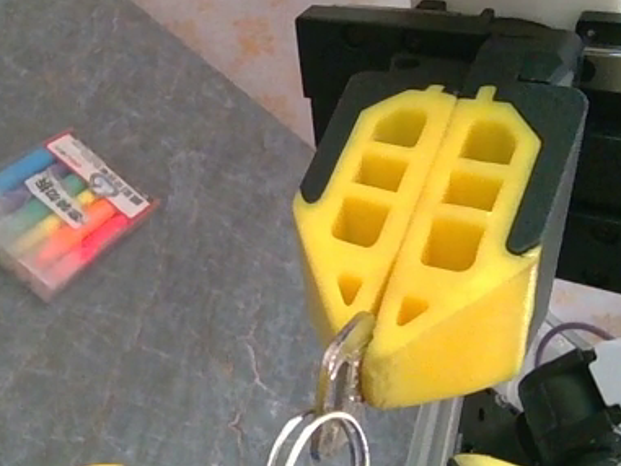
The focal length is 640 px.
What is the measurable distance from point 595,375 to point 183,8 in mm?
603

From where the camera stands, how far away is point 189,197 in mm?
570

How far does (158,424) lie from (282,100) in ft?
1.590

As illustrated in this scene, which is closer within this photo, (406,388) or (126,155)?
(406,388)

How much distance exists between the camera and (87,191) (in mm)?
479

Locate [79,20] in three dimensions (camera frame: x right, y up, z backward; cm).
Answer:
(-23.5, 21.6, -64.4)

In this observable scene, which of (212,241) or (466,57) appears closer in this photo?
(466,57)

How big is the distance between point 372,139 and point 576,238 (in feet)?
0.221

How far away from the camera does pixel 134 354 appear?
17.07 inches

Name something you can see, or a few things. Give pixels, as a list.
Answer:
- keyring (320, 450)

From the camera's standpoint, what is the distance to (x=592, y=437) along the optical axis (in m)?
0.456

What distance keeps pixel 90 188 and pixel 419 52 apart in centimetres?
37.8

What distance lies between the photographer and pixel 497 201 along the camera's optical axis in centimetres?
12.3

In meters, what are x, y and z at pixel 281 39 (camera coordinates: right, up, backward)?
(-0.035, 0.227, -0.759)

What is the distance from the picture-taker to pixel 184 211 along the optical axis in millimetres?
556

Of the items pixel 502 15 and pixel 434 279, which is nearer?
pixel 434 279

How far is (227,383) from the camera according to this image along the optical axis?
0.464 m

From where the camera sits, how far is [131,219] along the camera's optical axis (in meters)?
0.488
